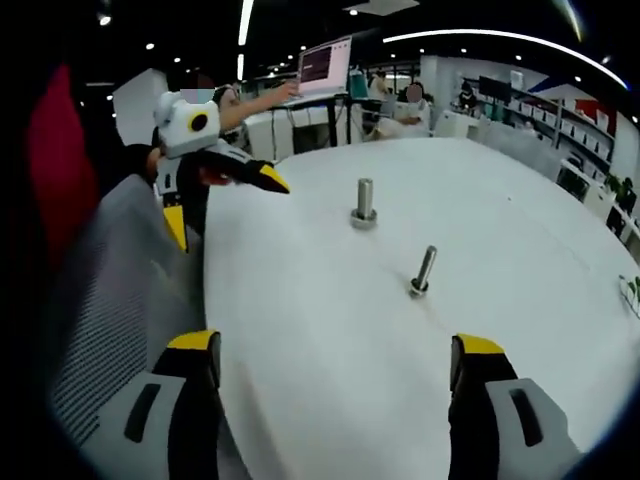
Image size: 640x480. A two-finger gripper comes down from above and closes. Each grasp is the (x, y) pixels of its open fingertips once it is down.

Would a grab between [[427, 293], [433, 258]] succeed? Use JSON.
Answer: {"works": true}

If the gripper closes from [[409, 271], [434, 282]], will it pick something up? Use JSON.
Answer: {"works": true}

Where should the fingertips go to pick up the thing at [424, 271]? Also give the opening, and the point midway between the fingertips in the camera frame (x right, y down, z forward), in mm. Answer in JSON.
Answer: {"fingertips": [[408, 267], [439, 279]], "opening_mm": 32, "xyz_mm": [91, 27, 182]}

